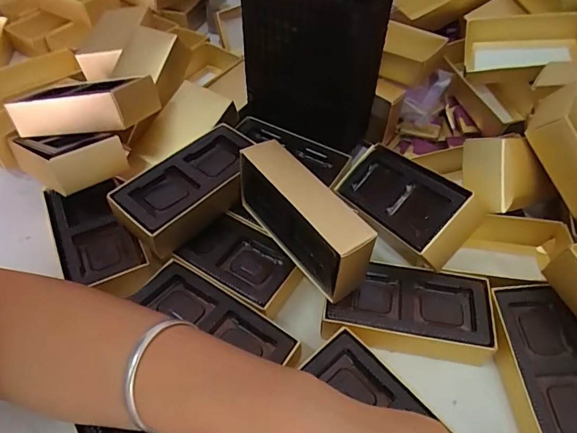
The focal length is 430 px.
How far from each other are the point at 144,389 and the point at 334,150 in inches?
10.20

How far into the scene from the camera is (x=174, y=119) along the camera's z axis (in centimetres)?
39.4

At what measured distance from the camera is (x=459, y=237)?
29.4cm

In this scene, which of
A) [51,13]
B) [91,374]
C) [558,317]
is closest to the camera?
[91,374]

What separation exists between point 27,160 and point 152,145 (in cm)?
11.7

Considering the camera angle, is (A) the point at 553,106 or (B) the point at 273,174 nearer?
(B) the point at 273,174

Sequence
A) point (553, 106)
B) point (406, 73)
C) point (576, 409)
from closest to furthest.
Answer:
1. point (576, 409)
2. point (553, 106)
3. point (406, 73)

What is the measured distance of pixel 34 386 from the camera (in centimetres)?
22.6

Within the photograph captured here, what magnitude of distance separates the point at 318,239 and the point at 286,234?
0.180 feet

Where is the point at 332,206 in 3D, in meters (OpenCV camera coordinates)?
(0.029, -0.007, 0.281)

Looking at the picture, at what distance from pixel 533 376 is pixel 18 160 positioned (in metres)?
0.451

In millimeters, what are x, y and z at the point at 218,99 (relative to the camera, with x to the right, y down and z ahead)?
(-66, -111, 406)

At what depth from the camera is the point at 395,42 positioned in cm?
44.1

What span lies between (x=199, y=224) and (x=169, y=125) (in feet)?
0.379

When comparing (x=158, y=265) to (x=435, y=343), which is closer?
(x=435, y=343)

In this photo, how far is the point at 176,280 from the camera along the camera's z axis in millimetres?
311

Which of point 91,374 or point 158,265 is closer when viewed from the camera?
point 91,374

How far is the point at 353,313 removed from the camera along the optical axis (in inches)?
11.51

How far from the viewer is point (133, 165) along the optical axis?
37.0 cm

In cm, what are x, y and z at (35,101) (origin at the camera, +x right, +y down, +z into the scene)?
(-20.9, -9.5, 35.9)

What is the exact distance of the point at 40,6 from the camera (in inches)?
22.39

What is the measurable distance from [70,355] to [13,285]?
0.063m

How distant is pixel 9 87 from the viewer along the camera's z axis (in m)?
0.475
